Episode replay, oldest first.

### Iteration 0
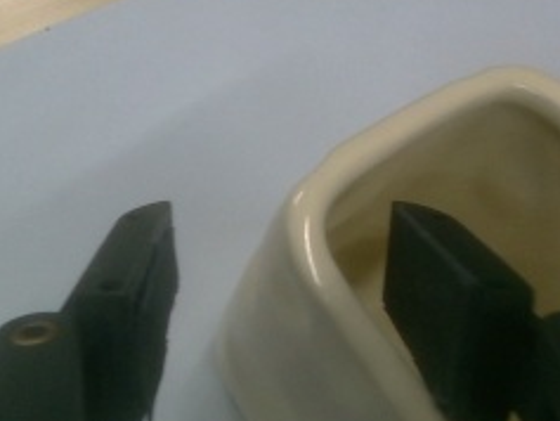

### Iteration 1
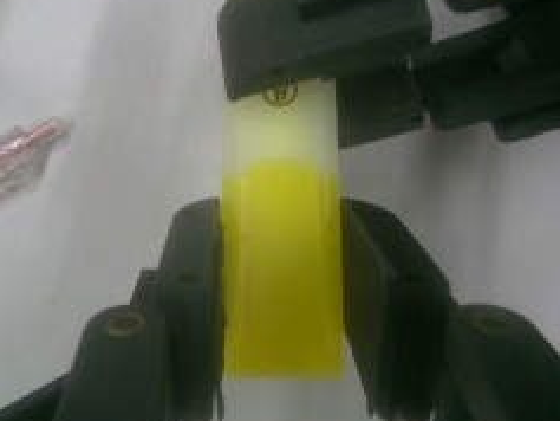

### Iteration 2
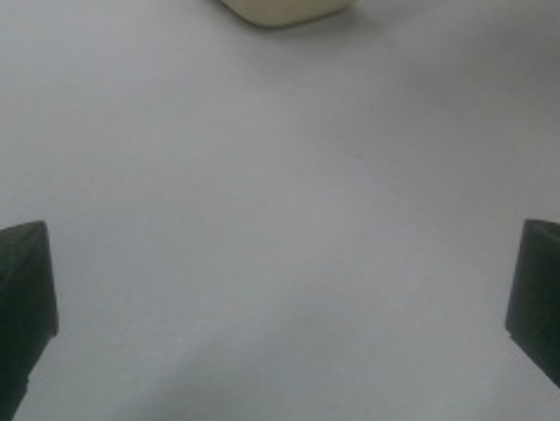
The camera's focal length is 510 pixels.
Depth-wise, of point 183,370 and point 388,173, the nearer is point 183,370.
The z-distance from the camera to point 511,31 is 31.0 cm.
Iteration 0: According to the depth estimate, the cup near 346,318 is 8.3 cm from the camera.
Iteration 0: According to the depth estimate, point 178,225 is 19.7 cm from the camera.
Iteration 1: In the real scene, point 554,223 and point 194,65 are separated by 14.0 cm, point to point.
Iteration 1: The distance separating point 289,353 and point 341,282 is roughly 1.5 cm.
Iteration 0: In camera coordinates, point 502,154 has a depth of 13.1 cm.
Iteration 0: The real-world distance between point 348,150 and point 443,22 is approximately 22.6 cm.
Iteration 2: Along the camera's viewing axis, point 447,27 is 30.1 cm out.
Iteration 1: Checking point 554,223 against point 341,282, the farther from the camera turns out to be point 554,223.
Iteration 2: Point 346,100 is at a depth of 23.9 cm.
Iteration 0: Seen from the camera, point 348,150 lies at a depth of 9.8 cm.
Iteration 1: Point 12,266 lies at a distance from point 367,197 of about 11.8 cm.
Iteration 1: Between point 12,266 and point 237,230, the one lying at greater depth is point 12,266.
